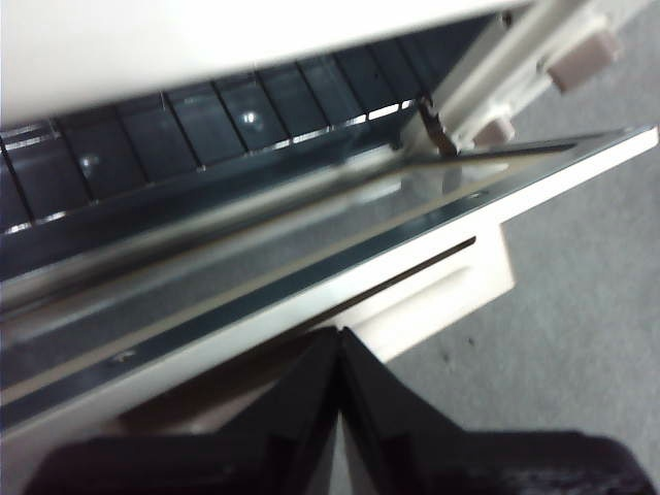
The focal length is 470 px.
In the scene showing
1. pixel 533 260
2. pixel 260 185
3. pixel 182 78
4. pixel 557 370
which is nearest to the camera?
pixel 182 78

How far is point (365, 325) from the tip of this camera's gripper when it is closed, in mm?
37

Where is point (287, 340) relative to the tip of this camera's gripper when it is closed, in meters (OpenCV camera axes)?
(-0.017, -0.001, 0.021)

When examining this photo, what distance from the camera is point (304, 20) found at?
0.427ft

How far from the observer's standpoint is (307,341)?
0.478 feet

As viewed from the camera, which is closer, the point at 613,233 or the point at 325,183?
the point at 325,183

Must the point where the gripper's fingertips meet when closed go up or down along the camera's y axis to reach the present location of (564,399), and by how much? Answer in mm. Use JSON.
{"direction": "down", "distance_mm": 79}

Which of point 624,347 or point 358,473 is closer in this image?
point 358,473

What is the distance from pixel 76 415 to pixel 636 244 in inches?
17.10

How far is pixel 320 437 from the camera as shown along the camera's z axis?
0.095 m

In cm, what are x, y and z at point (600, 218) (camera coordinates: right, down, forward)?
(22.3, -2.6, 40.0)

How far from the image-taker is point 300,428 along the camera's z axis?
0.265ft

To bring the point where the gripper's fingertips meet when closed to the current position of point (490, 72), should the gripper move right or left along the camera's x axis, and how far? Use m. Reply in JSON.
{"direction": "right", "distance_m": 0.069}

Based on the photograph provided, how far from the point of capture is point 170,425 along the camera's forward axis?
0.437ft

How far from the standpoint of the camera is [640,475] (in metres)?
0.052

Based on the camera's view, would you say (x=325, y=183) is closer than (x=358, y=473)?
No

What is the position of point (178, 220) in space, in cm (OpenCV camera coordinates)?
(-8.1, -1.4, 24.0)

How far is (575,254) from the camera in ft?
1.252

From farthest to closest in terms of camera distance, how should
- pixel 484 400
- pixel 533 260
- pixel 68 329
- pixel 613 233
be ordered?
pixel 613 233, pixel 533 260, pixel 484 400, pixel 68 329

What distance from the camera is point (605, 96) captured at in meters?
0.444

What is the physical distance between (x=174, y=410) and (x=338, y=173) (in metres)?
0.171

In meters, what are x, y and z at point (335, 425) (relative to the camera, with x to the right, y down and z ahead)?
(-0.001, 0.044, 0.117)

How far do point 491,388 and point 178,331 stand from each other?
0.255 m

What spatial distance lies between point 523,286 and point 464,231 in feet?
0.780

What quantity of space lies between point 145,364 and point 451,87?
191 mm

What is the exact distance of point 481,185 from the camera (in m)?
0.171

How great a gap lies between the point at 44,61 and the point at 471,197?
126mm
